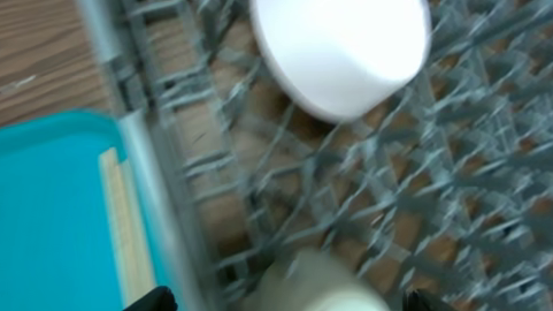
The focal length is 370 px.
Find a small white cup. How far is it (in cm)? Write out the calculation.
Position in the image: (343, 19)
Edge pixels: (259, 43), (429, 43)
Apparent size = 429 - 259 = 170 px
True size ≈ 9.7 cm
Distance = focal length × true size / apparent size = 370 × 9.7 / 170 = 21.1 cm
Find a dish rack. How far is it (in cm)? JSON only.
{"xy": [478, 196], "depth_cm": 31.5}
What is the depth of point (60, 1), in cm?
27.9
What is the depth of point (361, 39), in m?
0.214
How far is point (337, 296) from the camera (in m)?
0.190
